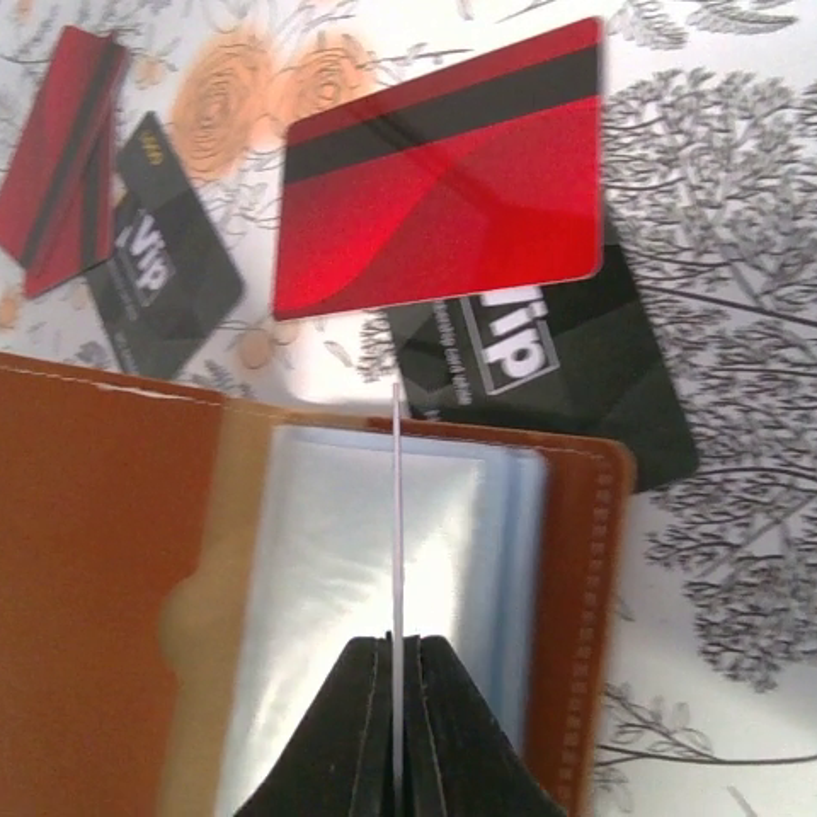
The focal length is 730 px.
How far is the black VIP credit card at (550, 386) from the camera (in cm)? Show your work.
Physical span ≈ 4.1 cm
Edge pixels: (461, 421), (658, 345)
Span in pixels = sqrt((658 - 461)^2 + (421 - 345)^2) = 211 px
Distance = focal length * physical span / span in pixels = 730 * 4.1 / 211 = 14.2 cm
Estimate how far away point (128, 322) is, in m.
0.224
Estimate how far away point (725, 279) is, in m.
0.124
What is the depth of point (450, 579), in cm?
13.0
